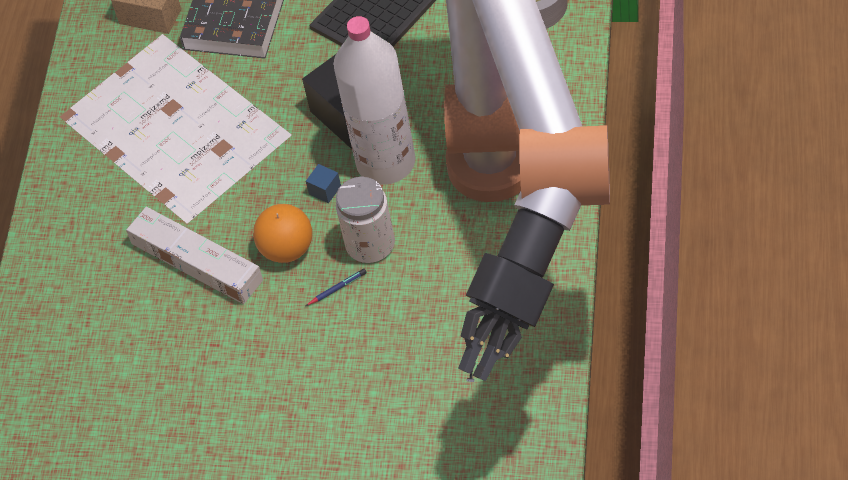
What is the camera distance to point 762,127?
150.22 inches

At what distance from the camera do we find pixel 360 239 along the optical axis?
2.95 m

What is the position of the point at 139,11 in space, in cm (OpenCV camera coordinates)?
(-43.7, -35.1, 325.2)

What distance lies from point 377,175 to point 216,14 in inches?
15.86

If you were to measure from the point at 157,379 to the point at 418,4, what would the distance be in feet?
2.38

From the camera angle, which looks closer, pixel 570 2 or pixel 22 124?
pixel 570 2

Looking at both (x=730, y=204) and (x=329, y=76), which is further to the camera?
(x=730, y=204)

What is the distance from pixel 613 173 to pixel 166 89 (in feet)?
3.07

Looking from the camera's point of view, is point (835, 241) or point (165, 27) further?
point (835, 241)

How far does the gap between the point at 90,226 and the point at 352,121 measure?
431mm

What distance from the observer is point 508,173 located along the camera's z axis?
119.00 inches

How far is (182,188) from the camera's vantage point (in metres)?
3.11

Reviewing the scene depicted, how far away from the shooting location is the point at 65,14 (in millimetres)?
3323

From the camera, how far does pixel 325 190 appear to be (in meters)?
3.04

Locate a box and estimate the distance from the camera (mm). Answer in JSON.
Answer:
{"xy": [195, 255], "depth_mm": 2997}

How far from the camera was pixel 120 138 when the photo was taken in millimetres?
3175

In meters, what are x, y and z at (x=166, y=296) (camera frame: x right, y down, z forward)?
(-0.366, 0.080, 3.009)

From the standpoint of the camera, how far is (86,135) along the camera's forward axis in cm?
318.5
